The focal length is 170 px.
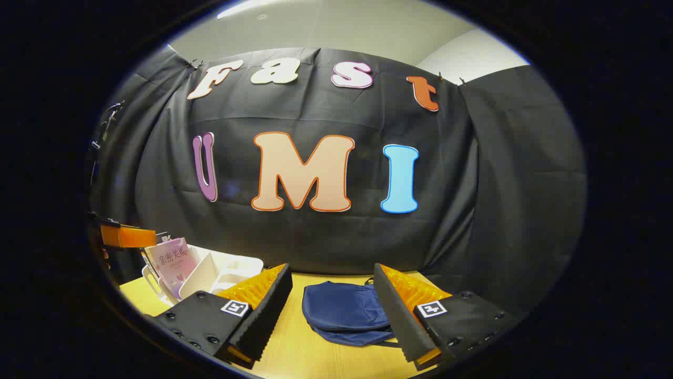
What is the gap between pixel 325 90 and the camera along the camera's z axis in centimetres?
56.6

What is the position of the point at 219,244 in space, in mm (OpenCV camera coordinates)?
(-514, 249, 577)

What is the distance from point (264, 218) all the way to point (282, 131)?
0.372 meters

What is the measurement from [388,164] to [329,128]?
0.275 m

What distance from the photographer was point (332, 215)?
61.0 centimetres

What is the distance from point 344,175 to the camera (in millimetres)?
602

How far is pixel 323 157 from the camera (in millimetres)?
580

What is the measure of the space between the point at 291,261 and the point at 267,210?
253 mm

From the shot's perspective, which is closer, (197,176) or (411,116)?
(197,176)

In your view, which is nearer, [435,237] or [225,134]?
[225,134]

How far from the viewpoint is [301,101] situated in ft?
1.811

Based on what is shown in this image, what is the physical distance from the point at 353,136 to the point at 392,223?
41.4cm

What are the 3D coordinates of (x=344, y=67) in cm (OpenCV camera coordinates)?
(3.7, -67.3, 57.0)

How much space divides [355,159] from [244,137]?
1.424 ft

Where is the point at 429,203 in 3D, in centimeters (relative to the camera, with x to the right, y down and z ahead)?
(39.9, 4.7, 64.8)

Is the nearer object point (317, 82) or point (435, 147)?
point (317, 82)

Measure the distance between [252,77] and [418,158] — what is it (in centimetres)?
86.0

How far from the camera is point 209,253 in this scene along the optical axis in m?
0.336

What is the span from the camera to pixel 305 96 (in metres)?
0.555

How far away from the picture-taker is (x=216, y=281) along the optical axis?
0.823 feet

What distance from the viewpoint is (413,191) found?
2.095 feet
